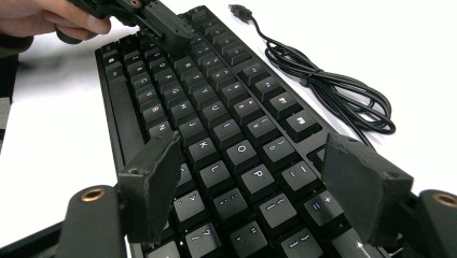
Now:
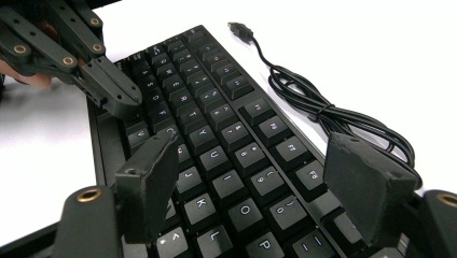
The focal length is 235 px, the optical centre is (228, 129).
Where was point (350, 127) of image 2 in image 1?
[336, 88]
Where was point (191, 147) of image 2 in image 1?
[194, 104]
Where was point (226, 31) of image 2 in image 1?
[228, 13]
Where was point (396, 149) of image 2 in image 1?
[375, 106]
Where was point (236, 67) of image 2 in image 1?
[236, 38]
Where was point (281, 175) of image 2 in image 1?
[273, 123]
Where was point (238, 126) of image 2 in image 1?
[236, 85]
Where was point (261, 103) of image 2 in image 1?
[257, 67]
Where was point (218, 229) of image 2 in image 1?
[217, 163]
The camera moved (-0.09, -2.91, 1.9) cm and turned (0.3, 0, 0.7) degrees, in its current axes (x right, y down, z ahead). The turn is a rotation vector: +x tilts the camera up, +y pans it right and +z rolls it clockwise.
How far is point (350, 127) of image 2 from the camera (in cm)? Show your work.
Match in image 1: (336, 88)
Lens distortion: small
Without the rotation = (336, 88) rotated by (-0.3, 0, -0.7) degrees = (335, 88)
Disparity in y = 88 - 127 = -39 px
Pixels from centre = 88 - 129 = -41 px
Depth = (focal length × move down - pixels from centre × move ahead) / disparity = (235 × (-2.91) - (-41) × 1.9) / (-39) = (-683.85 - (-77.9)) / (-39) = -605.95 / (-39) = 15.5 cm
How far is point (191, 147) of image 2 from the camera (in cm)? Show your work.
Match in image 1: (194, 104)
Lens distortion: small
Without the rotation = (194, 104) rotated by (-0.3, 0, -0.7) degrees = (194, 106)
Disparity in y = 106 - 147 = -41 px
Pixels from centre = 106 - 129 = -23 px
Depth = (focal length × move down - pixels from centre × move ahead) / disparity = (235 × (-2.91) - (-23) × 1.9) / (-41) = (-683.85 - (-43.7)) / (-41) = -640.15 / (-41) = 15.6 cm
